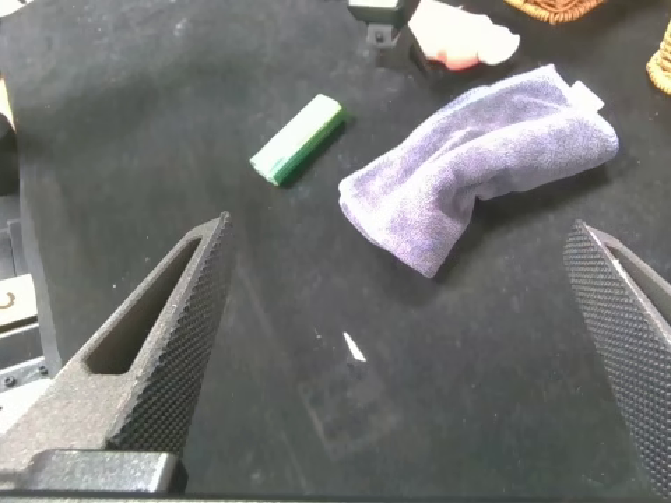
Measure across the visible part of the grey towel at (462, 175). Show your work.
Real size ≈ 15.9 cm
Opposite edges: (368, 237), (574, 102)
Size in the image = √((574 − 368)² + (237 − 102)²) = 246 px
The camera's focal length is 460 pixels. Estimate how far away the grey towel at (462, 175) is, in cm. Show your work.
Distance from the camera = focal length × real size ÷ size in the image = 460 × 15.9 ÷ 246 = 29.7 cm
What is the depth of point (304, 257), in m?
0.322
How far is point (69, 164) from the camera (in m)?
0.435
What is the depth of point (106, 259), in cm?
36.7
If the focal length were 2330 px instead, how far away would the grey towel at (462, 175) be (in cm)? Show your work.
Distance from the camera = focal length × real size ÷ size in the image = 2330 × 15.9 ÷ 246 = 150.6 cm
